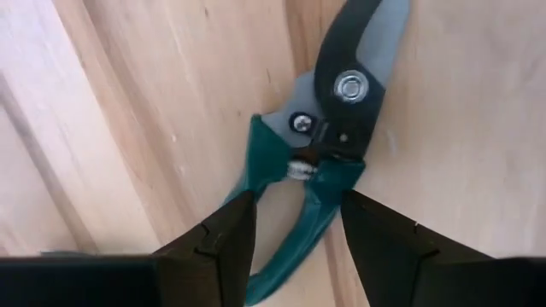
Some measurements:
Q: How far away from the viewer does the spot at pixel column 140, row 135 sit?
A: 13.3 centimeters
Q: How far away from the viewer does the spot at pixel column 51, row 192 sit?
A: 15.5 centimeters
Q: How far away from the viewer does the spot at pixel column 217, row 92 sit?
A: 12.0 centimeters
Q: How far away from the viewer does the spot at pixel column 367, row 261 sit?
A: 8.2 centimeters
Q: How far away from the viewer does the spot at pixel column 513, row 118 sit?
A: 10.6 centimeters
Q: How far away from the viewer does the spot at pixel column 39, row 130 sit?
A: 14.1 centimeters
